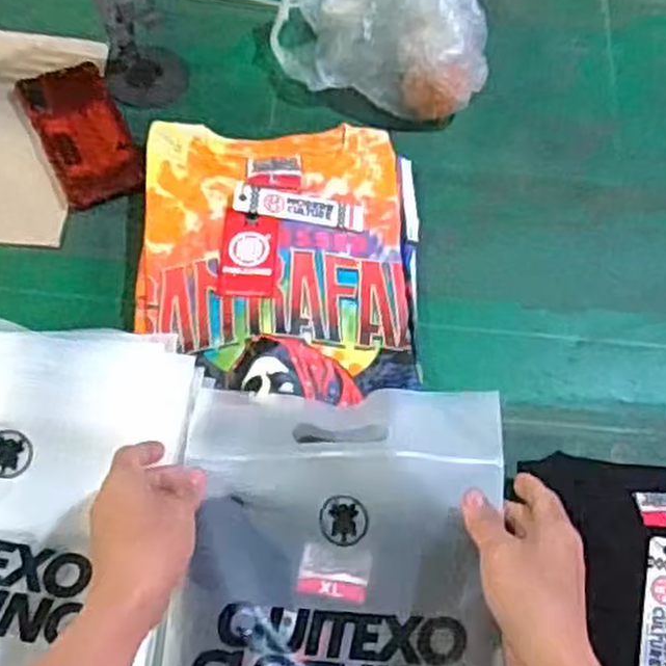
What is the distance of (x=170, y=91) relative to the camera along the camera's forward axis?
0.877m

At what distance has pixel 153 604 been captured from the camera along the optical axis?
0.490m

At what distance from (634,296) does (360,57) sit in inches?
13.94

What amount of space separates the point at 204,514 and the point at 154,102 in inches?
18.43

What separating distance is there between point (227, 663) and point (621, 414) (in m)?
0.385

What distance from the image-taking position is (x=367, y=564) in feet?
1.908

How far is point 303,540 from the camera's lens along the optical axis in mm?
595

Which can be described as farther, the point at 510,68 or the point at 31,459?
the point at 510,68

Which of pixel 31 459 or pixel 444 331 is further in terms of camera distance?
pixel 444 331

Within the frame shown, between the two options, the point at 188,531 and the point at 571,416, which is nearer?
the point at 188,531

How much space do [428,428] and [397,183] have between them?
0.881 feet

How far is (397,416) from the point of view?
62.3 cm

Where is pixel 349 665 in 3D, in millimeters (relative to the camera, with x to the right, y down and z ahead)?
(11, 227, 550)

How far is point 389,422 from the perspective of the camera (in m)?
0.621

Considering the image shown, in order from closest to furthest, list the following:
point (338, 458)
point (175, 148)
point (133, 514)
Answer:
point (133, 514), point (338, 458), point (175, 148)

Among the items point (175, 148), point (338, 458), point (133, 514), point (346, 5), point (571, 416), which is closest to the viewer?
point (133, 514)

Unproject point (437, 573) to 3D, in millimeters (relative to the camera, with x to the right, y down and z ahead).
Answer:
(74, 169, 571)

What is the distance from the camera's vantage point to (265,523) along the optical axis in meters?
0.604

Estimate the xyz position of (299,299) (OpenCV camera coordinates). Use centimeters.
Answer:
(-2.8, -2.7, 69.7)

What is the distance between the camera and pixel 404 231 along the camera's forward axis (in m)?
0.759

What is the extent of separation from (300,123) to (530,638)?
56.9 centimetres

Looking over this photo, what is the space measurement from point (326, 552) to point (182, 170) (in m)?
0.375

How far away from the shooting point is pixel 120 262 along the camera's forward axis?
2.435ft
